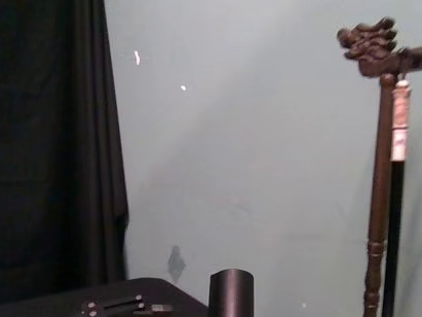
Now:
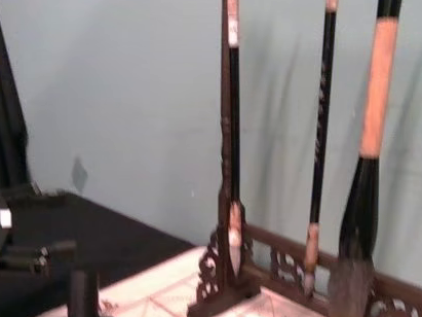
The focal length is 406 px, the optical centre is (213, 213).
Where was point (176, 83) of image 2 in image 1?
[294, 183]
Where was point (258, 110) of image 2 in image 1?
hidden
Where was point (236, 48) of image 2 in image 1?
[400, 163]
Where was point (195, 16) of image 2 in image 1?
[324, 115]
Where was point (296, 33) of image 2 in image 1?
out of view
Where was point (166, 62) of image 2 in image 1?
[285, 160]
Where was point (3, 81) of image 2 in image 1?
[113, 166]
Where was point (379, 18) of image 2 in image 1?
out of view
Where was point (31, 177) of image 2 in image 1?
[126, 258]
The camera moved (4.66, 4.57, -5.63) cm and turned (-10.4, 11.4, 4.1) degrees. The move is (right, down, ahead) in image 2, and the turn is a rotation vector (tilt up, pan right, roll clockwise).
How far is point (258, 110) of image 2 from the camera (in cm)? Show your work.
In image 1: hidden, so can't triangulate
Estimated depth ≈ 47.4 cm
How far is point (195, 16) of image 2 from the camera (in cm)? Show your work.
In image 1: (324, 115)
Lens distortion: small
Corrected for the turn = (324, 115) rotated by (10.4, -11.4, -4.1) degrees = (235, 32)
Disparity in x = 235 − 195 = 40 px
Pixels from centre = 235 − 213 = 22 px
Depth = (focal length × move right − pixels from centre × move ahead) / disparity = (406 × 4.66 − 22 × (-5.63)) / 40 = (1891.96 − (-123.86)) / 40 = 2015.82 / 40 = 50.4 cm
